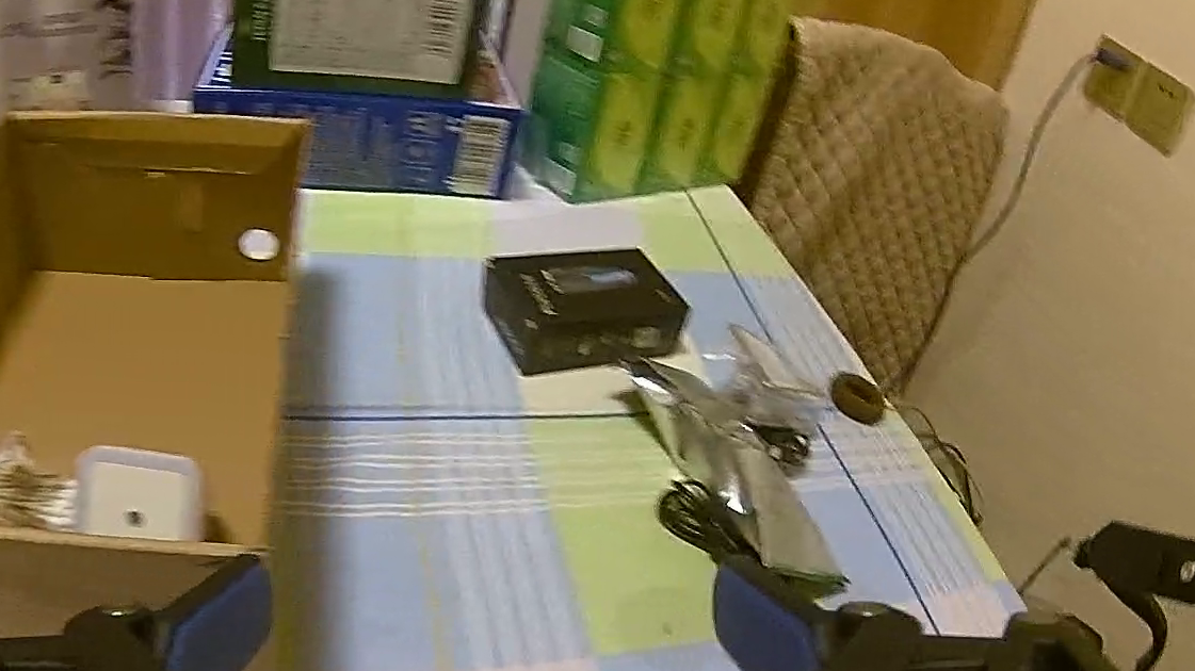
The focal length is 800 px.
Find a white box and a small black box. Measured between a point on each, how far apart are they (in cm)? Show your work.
White box: pixel (59, 25), depth ≈ 52.2 cm
Small black box: pixel (583, 307), depth ≈ 53.1 cm
Difference in the image plane ≈ 46.9 cm
Depth difference = 53.1 - 52.2 = 0.9 cm
Straight-line distance = sqrt(difference in the image plane^2 + depth difference^2) = sqrt(46.9^2 + 0.9^2) = 46.9 cm
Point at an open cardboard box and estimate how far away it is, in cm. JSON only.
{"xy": [80, 339], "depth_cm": 47.3}
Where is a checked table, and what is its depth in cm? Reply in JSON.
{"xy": [464, 467], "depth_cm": 46.3}
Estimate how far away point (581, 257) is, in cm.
57.6
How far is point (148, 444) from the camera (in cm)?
42.4
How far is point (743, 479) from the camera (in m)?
0.427
